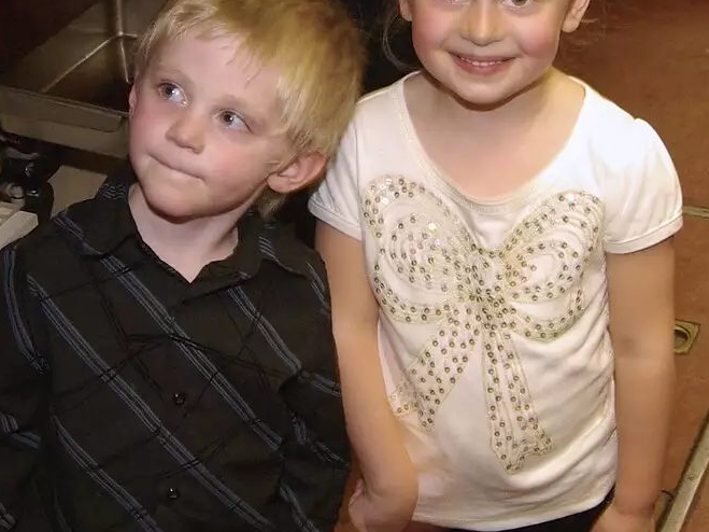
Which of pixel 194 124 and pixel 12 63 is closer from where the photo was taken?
pixel 194 124

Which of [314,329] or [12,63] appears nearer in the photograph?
[314,329]

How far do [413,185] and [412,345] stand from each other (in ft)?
0.48

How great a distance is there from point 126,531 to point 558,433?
0.40m

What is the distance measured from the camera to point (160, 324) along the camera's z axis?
4.55ft

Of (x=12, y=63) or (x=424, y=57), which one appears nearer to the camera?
(x=424, y=57)

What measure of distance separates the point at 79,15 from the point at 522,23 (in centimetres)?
118

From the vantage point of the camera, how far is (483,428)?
1.46m

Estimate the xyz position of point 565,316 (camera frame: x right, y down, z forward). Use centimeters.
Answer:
(18, 4, 142)

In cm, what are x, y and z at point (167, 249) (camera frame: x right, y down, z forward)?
(-16, -1, 140)

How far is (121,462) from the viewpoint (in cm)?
142

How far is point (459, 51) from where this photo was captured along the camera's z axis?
4.35 ft

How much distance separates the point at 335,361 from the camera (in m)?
1.43

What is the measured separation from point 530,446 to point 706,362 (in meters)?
1.29

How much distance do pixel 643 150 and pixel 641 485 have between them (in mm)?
323

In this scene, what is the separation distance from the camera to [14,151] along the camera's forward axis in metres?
2.31

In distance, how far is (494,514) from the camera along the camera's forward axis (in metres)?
1.53

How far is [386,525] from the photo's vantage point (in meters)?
1.50

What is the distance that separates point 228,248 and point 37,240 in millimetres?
169

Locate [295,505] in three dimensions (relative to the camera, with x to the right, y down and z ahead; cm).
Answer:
(-6, 22, 150)

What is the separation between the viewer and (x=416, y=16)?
1.36 m
